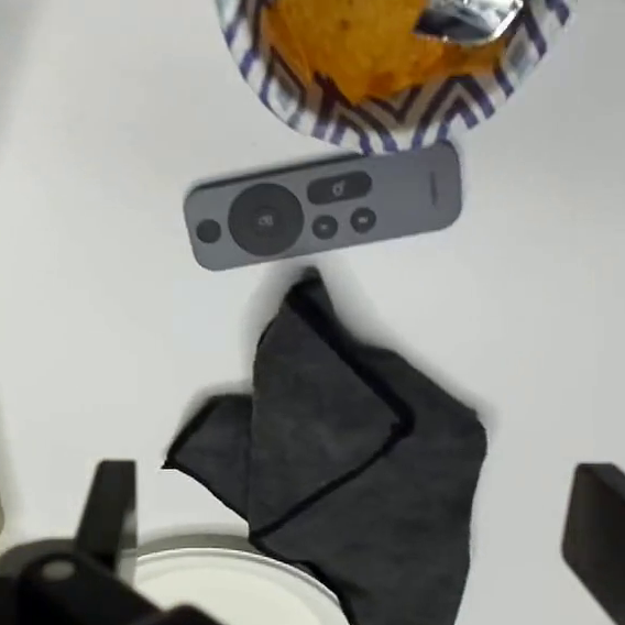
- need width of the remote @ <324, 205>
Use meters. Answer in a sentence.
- The remote @ <324, 205> measures 0.047m across.
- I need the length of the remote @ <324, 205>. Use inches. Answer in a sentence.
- At its longest, the remote @ <324, 205> measures roughly 5.6in.
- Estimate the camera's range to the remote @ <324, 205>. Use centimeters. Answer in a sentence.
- Measured from the camera, the remote @ <324, 205> is 41.9cm away.
